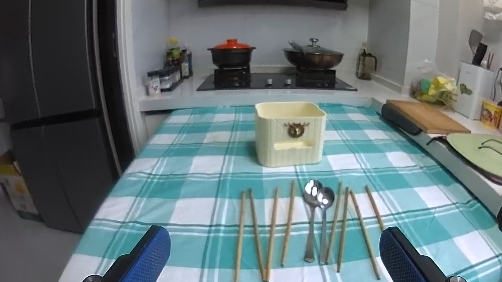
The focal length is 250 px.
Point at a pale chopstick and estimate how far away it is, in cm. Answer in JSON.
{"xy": [357, 209], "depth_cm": 44.9}
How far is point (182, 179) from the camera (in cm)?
53.1
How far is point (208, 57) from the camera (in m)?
1.41
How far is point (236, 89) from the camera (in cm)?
104.4
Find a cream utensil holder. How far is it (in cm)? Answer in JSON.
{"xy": [290, 131], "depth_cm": 55.2}
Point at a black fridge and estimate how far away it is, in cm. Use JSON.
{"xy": [75, 142], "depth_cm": 91.2}
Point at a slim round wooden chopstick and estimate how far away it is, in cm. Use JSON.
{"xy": [292, 195], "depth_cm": 48.7}
